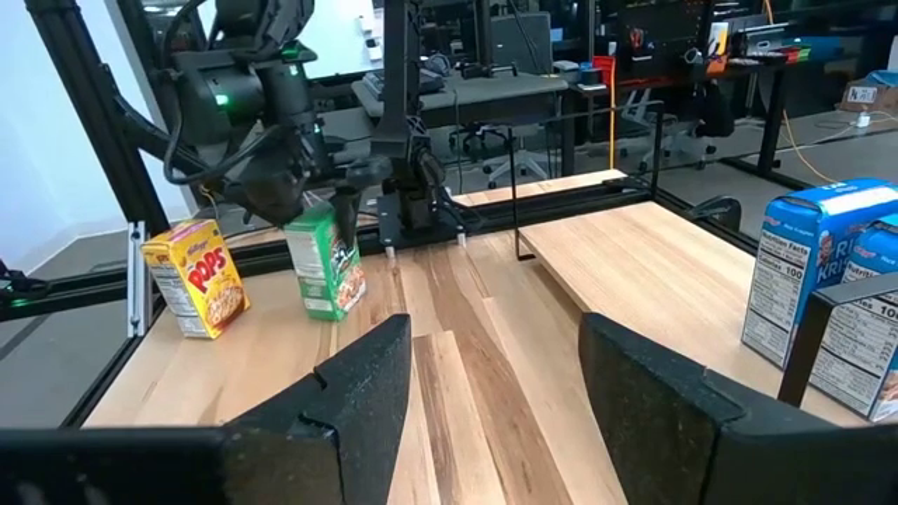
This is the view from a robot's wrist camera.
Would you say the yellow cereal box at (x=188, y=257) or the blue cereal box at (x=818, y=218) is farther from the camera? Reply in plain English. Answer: Between the yellow cereal box at (x=188, y=257) and the blue cereal box at (x=818, y=218), the more distant from the lens is the yellow cereal box.
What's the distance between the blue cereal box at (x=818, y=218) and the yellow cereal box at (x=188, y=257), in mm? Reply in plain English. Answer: A straight line from the blue cereal box at (x=818, y=218) to the yellow cereal box at (x=188, y=257) would be 561 millimeters long.
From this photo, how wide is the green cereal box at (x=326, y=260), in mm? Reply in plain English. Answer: The width of the green cereal box at (x=326, y=260) is 78 millimeters.
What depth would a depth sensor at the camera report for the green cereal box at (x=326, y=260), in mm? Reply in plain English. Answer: The distance from the camera to the green cereal box at (x=326, y=260) is 494 millimeters.
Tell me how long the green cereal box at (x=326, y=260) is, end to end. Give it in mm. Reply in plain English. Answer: The object referred to as the green cereal box at (x=326, y=260) is roughly 131 millimeters long.
